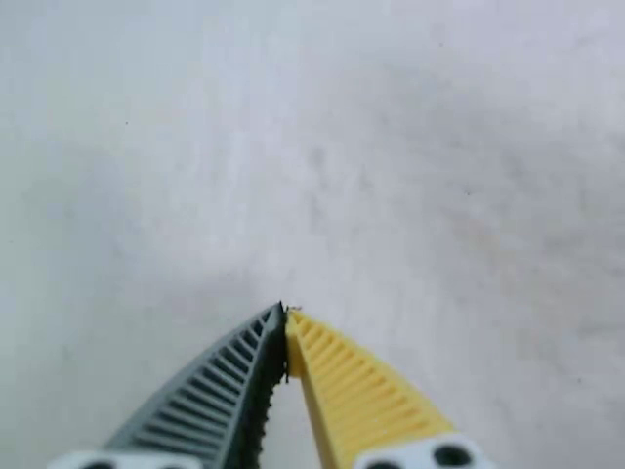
What is the depth value of the spot at pixel <531, 324>?
A. 10.2cm B. 15.7cm
B. 15.7cm
What is the depth value of the spot at pixel <296, 49>?
A. 21.1cm B. 9.6cm
A. 21.1cm
What is the depth value of the spot at pixel <119, 23>?
A. 32.4cm B. 15.7cm C. 22.5cm D. 46.5cm
C. 22.5cm
What is the depth value of the spot at pixel <381, 173>?
A. 18.3cm B. 10.2cm
A. 18.3cm
